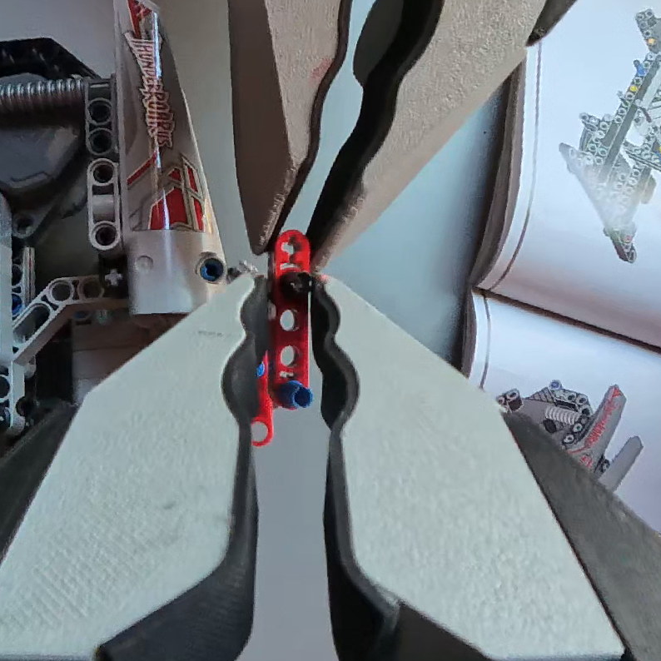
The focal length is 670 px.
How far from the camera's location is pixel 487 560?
0.244 feet

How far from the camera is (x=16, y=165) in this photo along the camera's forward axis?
0.549 ft

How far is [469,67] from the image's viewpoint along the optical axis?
0.451 ft

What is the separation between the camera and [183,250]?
16.0 cm

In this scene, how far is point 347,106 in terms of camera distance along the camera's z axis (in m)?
0.246

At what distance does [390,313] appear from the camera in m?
0.241
